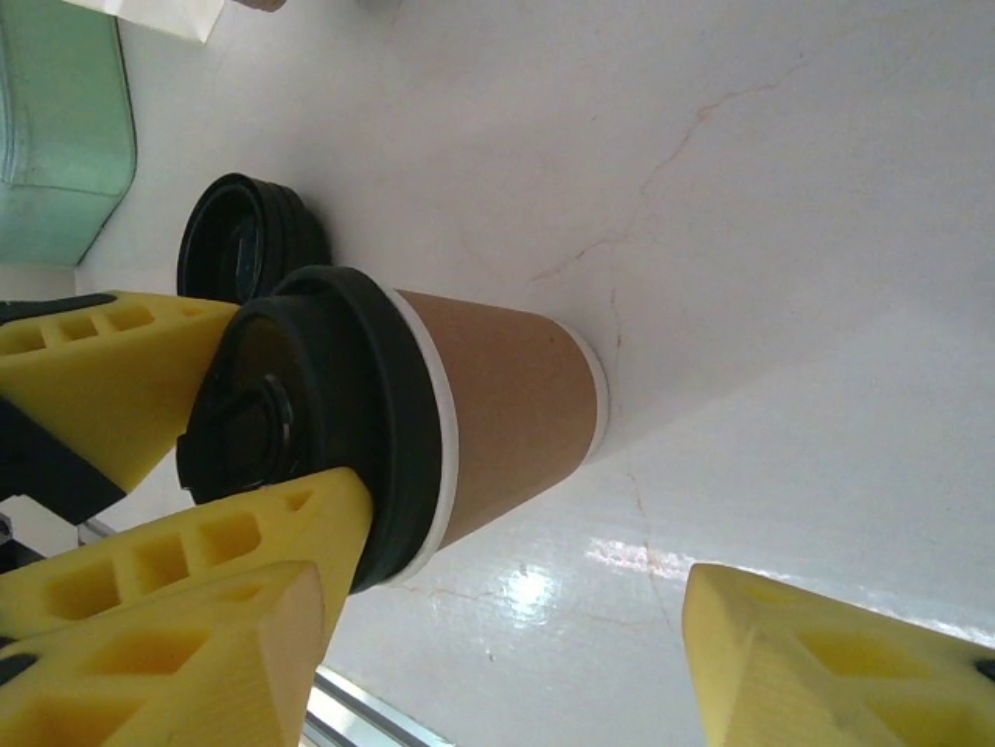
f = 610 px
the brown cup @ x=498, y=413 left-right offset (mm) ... left: 1
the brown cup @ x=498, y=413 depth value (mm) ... 158
